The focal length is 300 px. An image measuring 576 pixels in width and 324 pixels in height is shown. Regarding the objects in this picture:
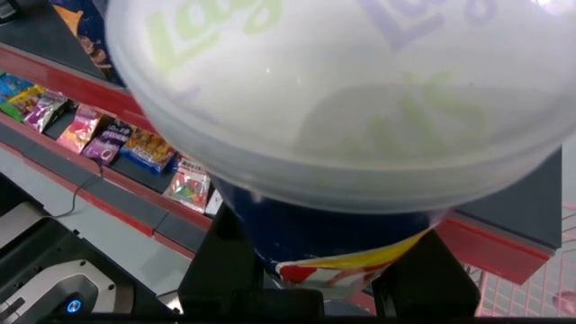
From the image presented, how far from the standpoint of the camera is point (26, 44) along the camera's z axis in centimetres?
45.0

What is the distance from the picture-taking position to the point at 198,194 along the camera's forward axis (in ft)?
2.416

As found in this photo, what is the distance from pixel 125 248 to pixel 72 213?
12.76 inches

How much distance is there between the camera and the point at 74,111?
926 millimetres

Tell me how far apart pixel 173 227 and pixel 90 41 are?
0.927m

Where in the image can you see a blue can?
(343, 108)

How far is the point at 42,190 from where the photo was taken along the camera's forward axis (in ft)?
4.347

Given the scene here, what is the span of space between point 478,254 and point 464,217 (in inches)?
1.48

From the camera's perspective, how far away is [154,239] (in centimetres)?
116.7

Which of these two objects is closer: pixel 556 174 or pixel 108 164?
pixel 556 174

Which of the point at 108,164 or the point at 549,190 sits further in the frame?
the point at 108,164

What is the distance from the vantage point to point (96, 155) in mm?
836

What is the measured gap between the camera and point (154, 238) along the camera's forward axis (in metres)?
1.167

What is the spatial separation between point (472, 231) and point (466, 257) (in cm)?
3.1

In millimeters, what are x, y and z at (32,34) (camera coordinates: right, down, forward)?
(-404, -201, 467)

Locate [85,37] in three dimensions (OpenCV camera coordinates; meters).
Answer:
(-0.219, -0.135, 0.319)

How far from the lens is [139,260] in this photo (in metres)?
1.142

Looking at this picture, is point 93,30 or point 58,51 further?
point 58,51
